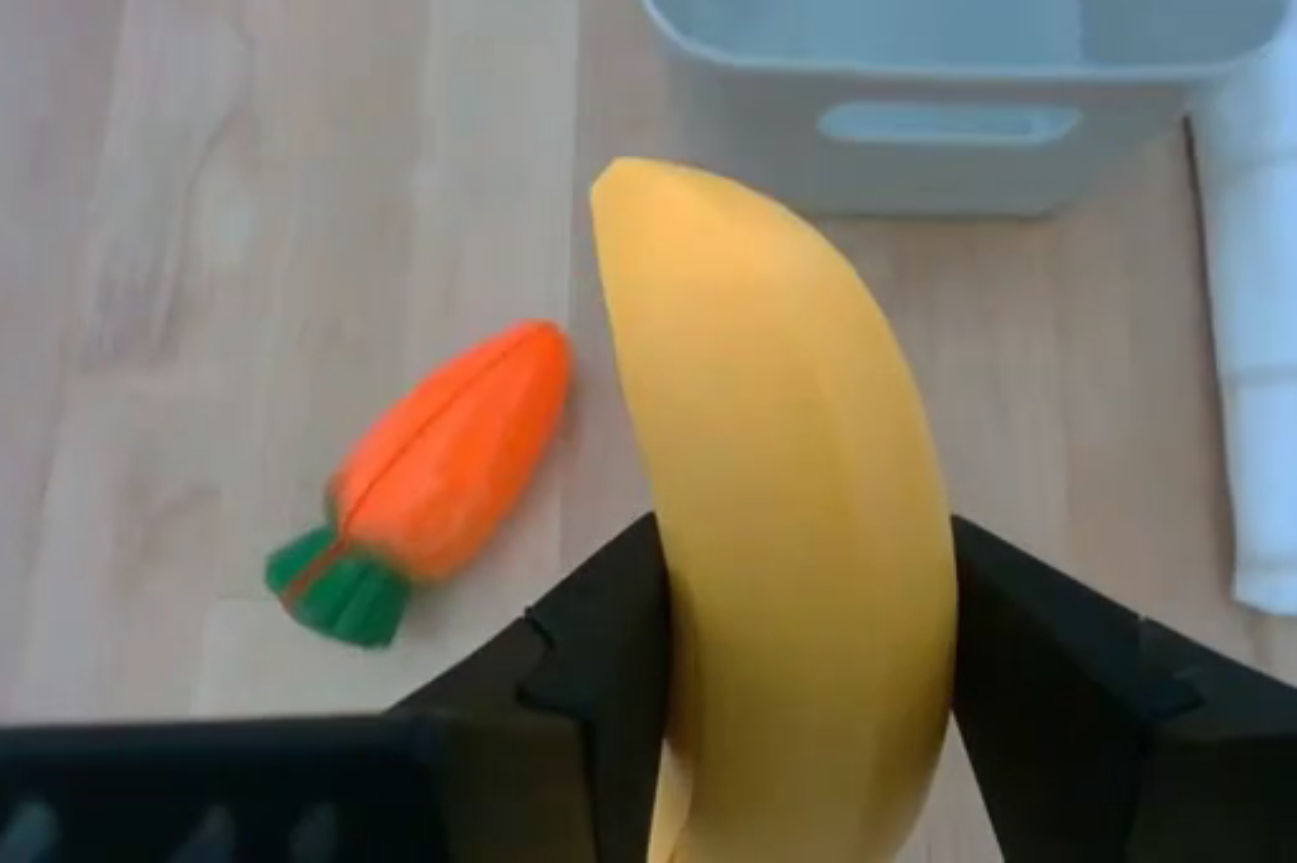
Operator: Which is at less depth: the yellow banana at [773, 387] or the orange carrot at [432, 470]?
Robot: the yellow banana
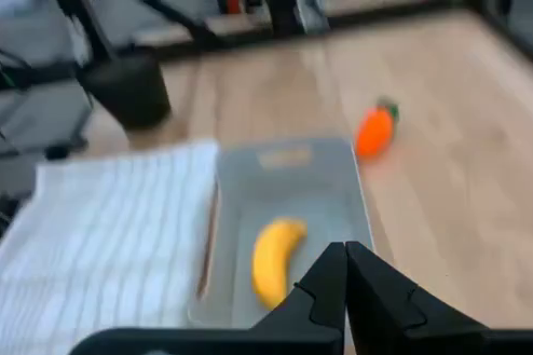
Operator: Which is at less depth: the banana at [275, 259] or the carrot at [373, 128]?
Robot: the banana
